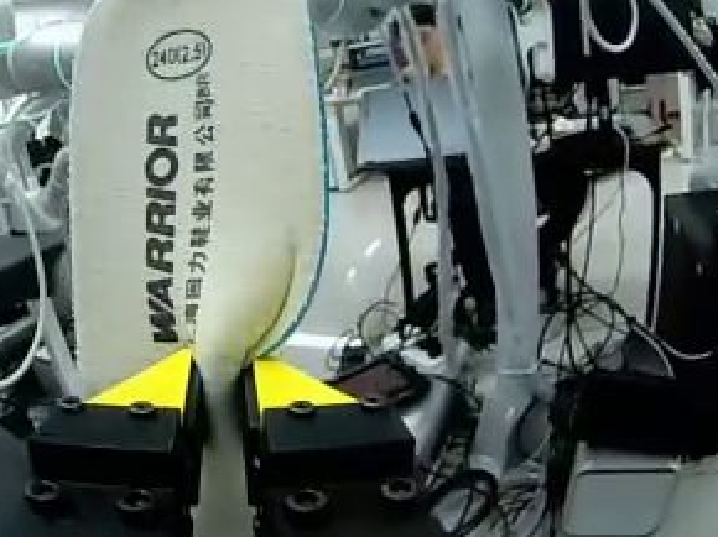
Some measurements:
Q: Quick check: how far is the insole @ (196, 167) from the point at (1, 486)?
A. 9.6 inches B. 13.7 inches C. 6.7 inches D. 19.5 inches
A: D. 19.5 inches
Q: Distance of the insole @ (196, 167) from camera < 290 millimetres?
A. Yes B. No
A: A. Yes
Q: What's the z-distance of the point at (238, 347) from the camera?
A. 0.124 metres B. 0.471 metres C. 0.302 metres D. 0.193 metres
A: A. 0.124 metres
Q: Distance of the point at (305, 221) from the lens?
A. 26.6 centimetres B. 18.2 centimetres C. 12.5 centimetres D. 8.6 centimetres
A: C. 12.5 centimetres
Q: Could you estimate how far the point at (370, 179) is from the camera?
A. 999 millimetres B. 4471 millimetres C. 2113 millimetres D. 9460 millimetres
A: B. 4471 millimetres
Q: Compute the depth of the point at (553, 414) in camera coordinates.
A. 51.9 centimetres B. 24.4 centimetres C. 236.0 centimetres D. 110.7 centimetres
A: D. 110.7 centimetres
